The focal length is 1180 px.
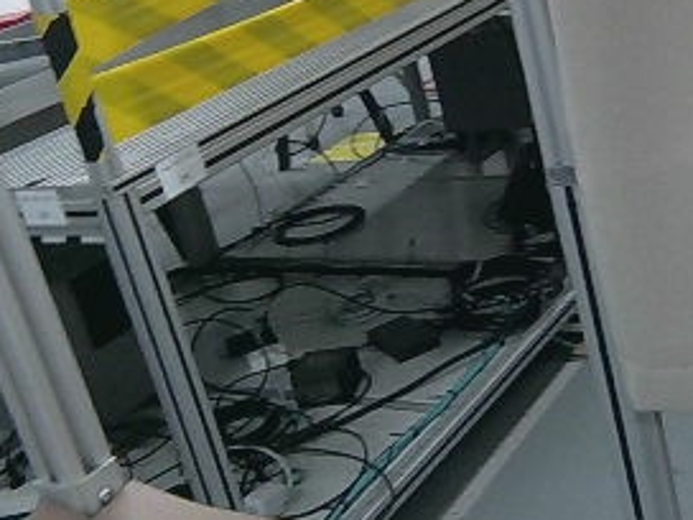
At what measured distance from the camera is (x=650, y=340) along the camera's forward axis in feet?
3.609

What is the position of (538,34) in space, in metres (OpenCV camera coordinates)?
(0.181, -0.213, 1.097)

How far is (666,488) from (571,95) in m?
0.460

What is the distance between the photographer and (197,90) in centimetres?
167.6

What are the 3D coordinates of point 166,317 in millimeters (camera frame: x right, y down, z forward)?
(-238, 76, 1617)

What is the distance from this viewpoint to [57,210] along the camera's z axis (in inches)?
62.92

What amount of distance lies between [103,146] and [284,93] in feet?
1.173

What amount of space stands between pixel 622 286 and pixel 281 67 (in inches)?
37.35

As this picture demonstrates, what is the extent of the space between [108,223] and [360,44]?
0.637m

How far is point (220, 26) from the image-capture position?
6.175ft

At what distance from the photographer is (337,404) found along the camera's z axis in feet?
7.898

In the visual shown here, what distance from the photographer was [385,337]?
8.512 feet

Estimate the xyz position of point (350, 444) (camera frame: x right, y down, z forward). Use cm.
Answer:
(0.9, 34.4, 223.0)

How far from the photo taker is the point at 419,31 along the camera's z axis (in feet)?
6.780

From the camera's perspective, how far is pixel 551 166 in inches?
45.31

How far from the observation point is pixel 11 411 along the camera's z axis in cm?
65.1
